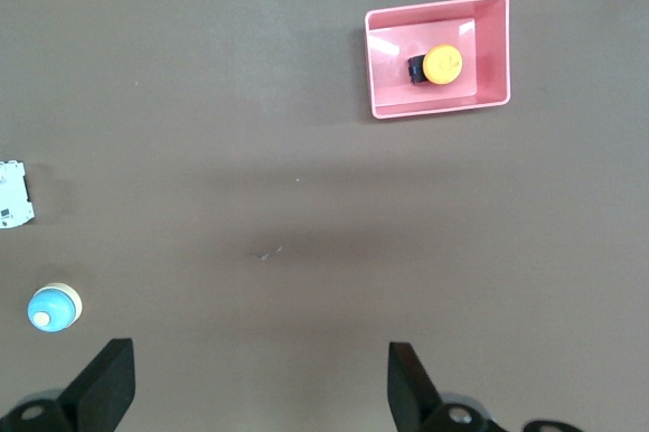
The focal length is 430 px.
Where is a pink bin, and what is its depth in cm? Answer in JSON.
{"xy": [438, 110], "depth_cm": 45.7}
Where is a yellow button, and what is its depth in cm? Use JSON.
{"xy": [444, 63], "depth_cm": 43.5}
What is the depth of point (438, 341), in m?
0.590
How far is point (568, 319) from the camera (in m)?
0.578
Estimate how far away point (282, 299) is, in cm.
58.4
